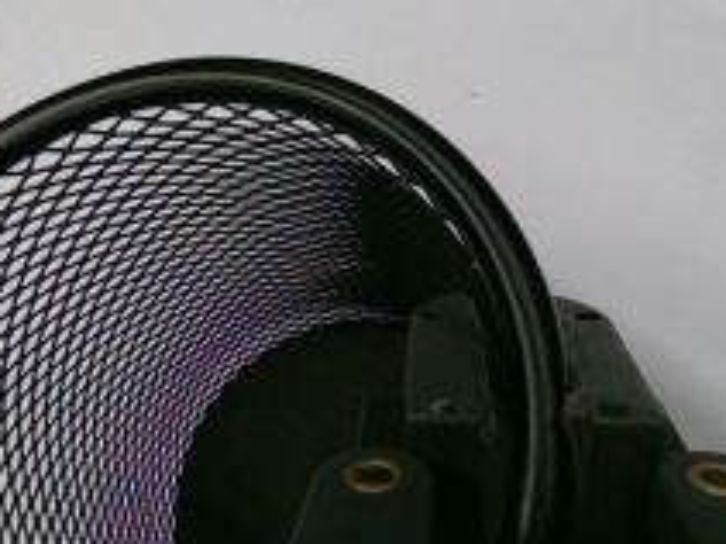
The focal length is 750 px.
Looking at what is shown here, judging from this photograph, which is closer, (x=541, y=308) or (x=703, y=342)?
(x=541, y=308)

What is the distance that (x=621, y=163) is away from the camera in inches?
8.25

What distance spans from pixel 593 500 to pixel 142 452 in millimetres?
122

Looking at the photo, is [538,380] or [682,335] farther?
[682,335]

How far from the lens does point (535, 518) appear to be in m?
0.076

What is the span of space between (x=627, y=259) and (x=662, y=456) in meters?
0.134

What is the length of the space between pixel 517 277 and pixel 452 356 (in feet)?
0.041

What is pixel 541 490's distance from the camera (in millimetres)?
77

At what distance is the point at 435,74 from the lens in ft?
0.773

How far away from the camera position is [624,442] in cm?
7.2

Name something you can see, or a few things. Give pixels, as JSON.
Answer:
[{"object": "mesh cup", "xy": [129, 387]}]

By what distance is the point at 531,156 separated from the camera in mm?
217

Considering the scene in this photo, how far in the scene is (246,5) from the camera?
264 millimetres

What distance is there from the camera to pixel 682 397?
7.08 inches

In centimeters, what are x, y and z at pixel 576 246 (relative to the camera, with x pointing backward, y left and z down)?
(-20.2, -5.9, -0.7)

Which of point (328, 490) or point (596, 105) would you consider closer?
point (328, 490)

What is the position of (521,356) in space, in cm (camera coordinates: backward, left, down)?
(-8.5, -1.8, 1.0)

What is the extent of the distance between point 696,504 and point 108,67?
0.250 m
